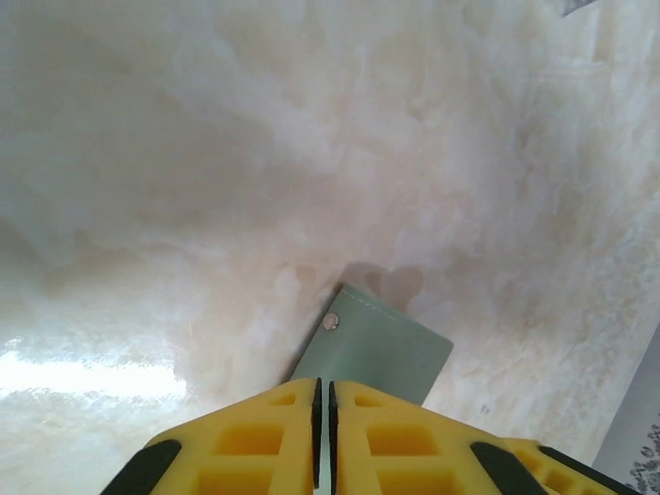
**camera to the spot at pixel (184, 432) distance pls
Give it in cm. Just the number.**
7

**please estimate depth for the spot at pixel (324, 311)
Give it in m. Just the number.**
0.16

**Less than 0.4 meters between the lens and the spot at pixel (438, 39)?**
Yes

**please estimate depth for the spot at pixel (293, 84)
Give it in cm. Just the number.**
12

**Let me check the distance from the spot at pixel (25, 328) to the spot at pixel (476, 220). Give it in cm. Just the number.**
19

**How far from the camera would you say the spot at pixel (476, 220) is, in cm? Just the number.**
21

